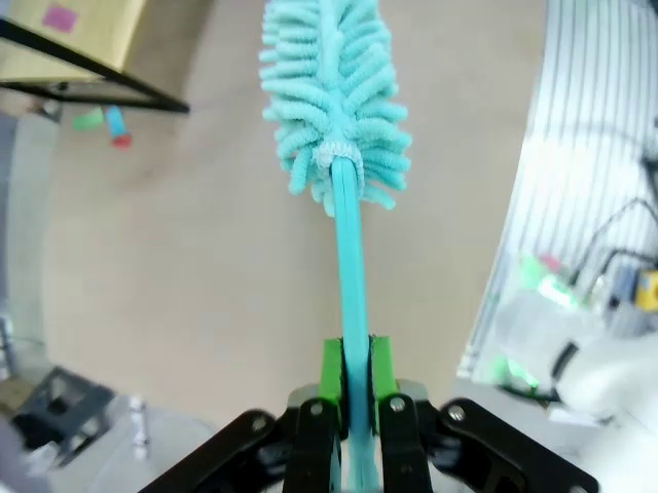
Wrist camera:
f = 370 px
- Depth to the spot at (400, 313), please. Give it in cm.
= 43.5
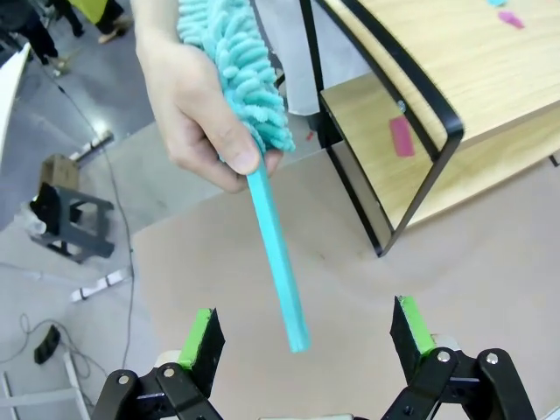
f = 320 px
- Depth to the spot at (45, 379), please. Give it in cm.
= 143.6
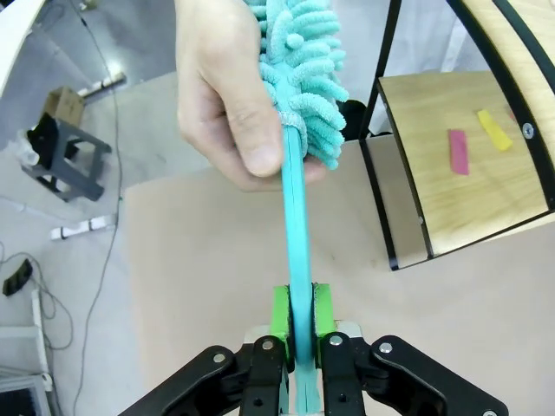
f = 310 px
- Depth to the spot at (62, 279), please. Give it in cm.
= 140.7
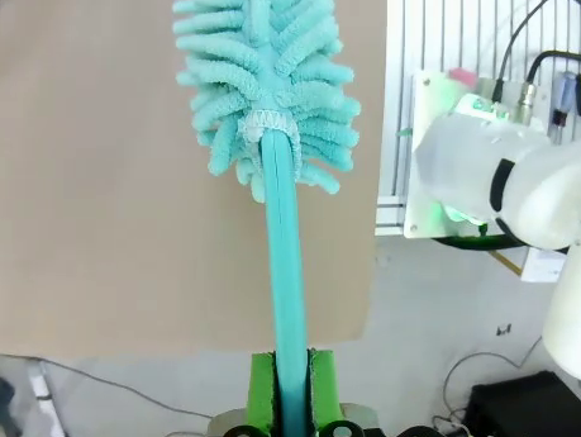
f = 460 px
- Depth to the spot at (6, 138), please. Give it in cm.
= 40.3
